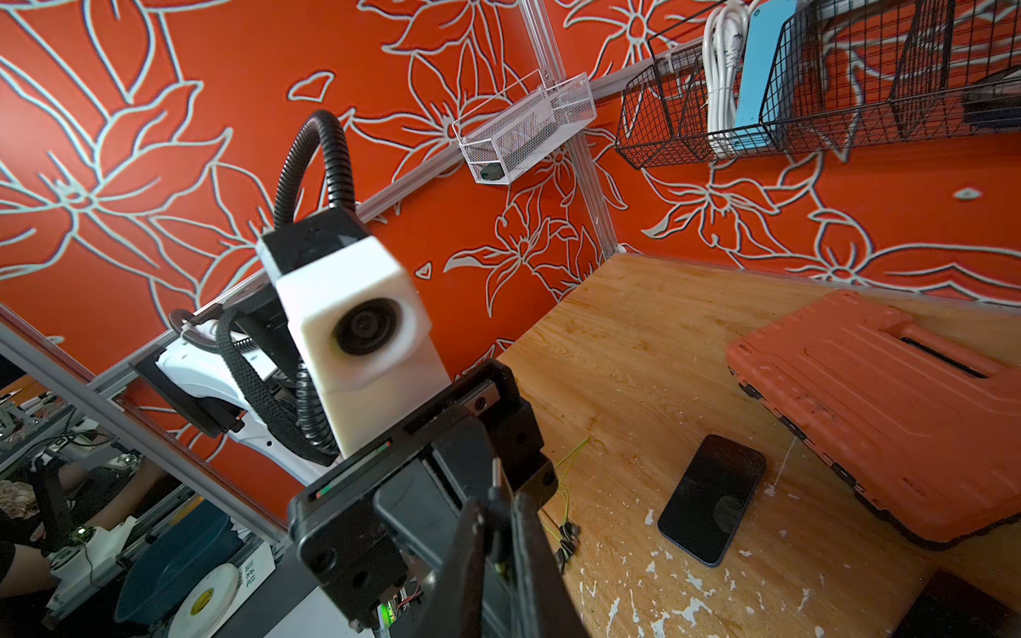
How long is it, the phone @ (710, 499)? A rough figure will do. Write numbers in words.
fifteen centimetres
In the actual world, the orange case @ (902, 406) is how far from the phone @ (710, 499)? A rough figure will do. Write numbers in words.
twenty-one centimetres
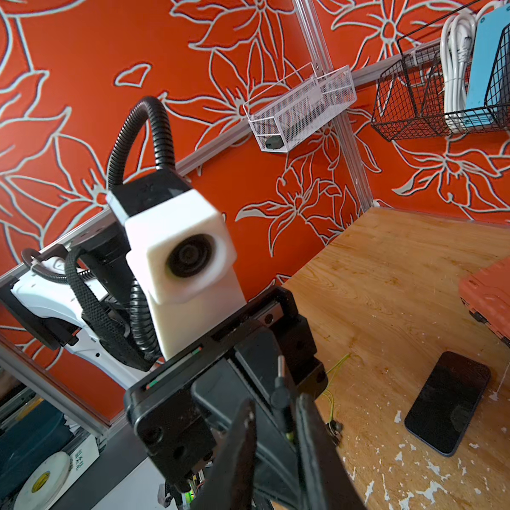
How long is it, the black phone @ (437, 418)? A rough figure will do. Write numbers in words.
fourteen centimetres
